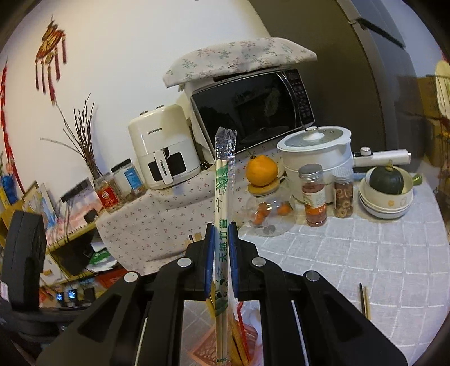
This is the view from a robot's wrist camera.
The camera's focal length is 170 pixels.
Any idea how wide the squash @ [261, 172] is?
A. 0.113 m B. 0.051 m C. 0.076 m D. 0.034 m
C
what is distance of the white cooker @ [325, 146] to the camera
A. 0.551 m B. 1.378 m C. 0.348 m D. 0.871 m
C
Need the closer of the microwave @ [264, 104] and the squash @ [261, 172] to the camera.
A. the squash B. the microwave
A
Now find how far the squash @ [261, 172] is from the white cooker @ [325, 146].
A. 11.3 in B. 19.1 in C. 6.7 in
C
